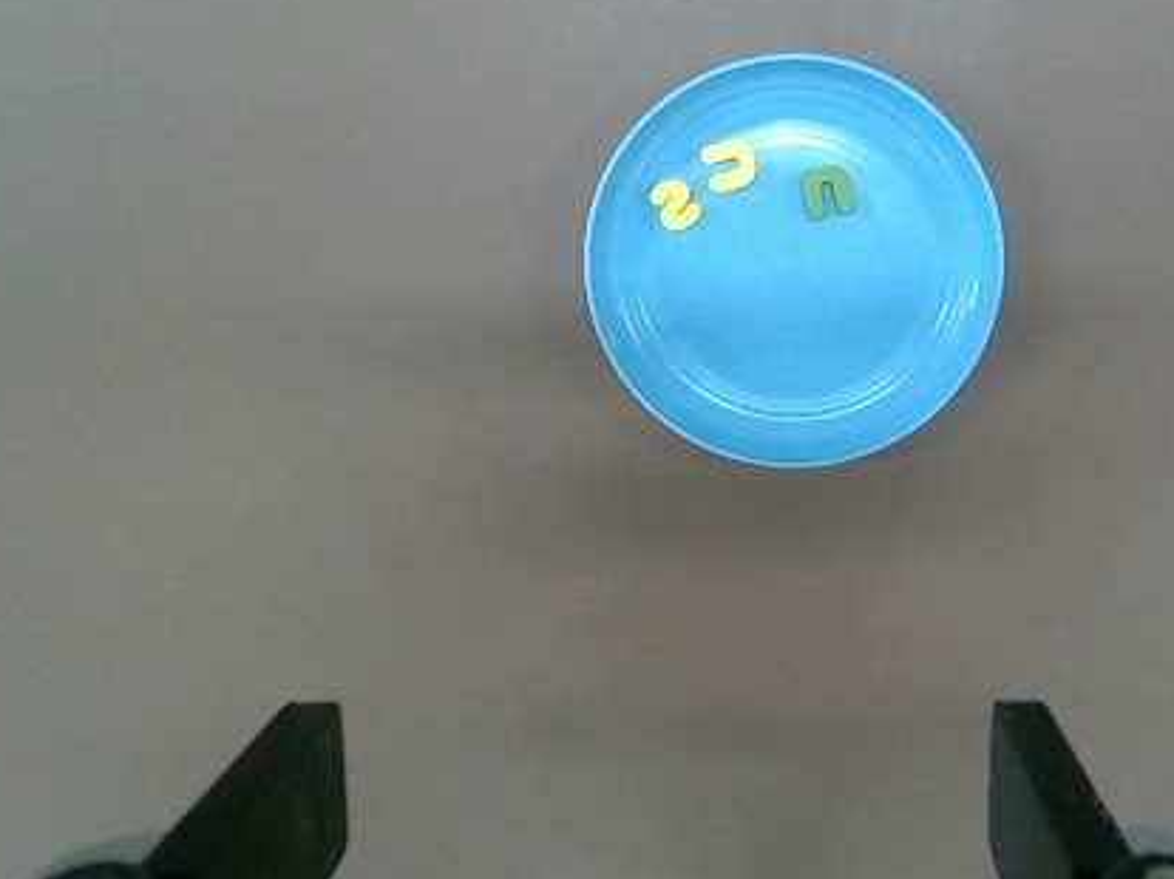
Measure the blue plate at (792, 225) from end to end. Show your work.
Physical size ≈ 19.6 cm
Edges: (585, 260), (1002, 260)
Size in pixels = 1002 − 585 = 417 px
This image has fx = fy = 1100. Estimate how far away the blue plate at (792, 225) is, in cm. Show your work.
Distance from the camera = focal length × physical size ÷ size in pixels = 1100 × 19.6 ÷ 417 = 51.7 cm
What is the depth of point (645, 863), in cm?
60.6
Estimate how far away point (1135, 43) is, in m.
0.518
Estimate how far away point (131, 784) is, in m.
0.606
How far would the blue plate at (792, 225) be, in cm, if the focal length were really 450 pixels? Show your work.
Distance from the camera = focal length × physical size ÷ size in pixels = 450 × 19.6 ÷ 417 = 21.2 cm
